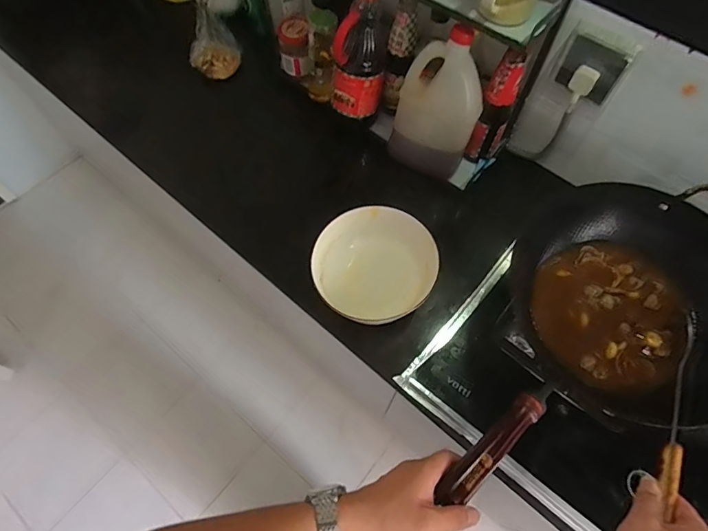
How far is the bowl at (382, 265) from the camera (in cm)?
74.6
